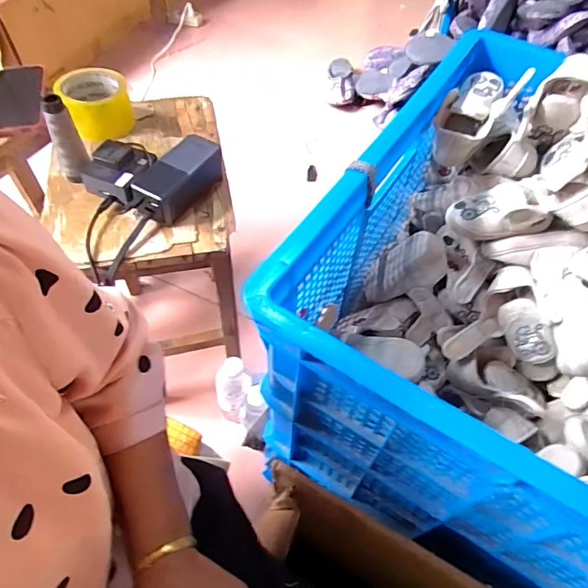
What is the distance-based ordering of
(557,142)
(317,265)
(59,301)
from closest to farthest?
(59,301)
(317,265)
(557,142)

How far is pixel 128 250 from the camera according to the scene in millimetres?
567

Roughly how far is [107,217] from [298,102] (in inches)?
44.79

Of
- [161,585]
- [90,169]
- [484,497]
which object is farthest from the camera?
[90,169]

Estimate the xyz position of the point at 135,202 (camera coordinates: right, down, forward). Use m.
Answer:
(-0.196, -0.114, 0.576)

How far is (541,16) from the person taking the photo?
1.26m

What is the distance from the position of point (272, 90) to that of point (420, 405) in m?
1.52

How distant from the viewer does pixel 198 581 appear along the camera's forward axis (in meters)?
0.36

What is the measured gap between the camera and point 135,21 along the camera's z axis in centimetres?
179.3

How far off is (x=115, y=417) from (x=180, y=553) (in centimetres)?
12.1

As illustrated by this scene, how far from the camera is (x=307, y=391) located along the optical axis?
0.50 m

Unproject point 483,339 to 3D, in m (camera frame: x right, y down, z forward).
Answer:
(0.286, 0.069, 0.701)

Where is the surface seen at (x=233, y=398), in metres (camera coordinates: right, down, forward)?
(-0.107, 0.185, 0.824)

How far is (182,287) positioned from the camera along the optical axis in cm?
109.5

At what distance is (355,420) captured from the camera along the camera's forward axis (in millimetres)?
480

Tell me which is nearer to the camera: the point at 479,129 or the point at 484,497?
the point at 484,497

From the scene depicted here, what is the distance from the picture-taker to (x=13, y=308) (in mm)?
226

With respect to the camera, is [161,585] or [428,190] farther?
[428,190]

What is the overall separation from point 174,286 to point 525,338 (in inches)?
29.46

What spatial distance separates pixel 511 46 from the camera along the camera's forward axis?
71.4 cm

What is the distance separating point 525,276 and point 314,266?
1.153 ft

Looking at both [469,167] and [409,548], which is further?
[469,167]

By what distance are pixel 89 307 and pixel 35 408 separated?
8.0 cm
